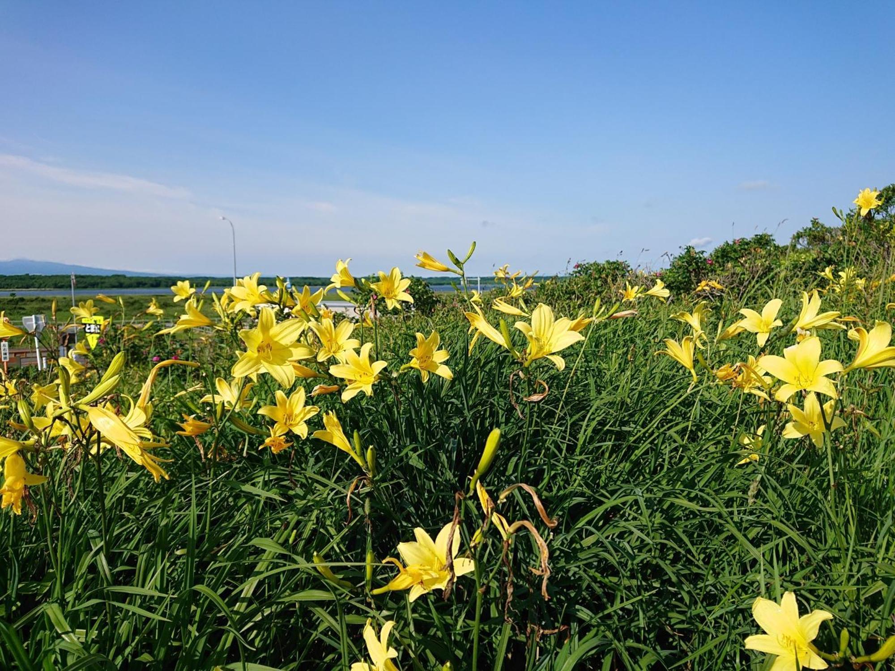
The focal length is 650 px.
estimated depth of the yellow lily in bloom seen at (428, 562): 62.3 cm.
